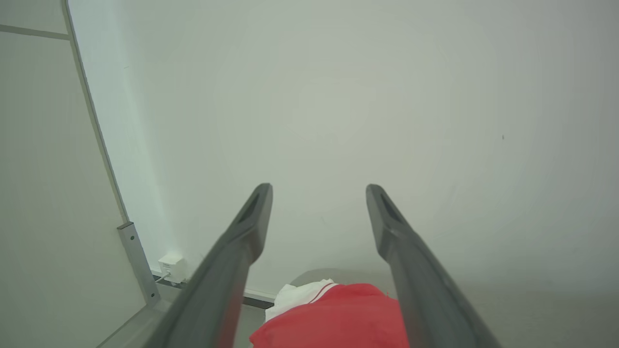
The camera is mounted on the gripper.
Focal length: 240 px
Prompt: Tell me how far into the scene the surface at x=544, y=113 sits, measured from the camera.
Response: 0.413 m

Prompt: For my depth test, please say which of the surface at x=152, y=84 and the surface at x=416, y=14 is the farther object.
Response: the surface at x=152, y=84

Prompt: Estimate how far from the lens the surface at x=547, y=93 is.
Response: 0.405 m

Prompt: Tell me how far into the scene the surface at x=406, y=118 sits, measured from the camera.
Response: 0.493 m

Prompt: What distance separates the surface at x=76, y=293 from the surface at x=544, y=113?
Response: 1.169 m

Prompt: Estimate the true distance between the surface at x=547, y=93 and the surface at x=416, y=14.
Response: 0.287 m

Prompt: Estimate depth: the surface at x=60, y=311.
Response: 0.555 m

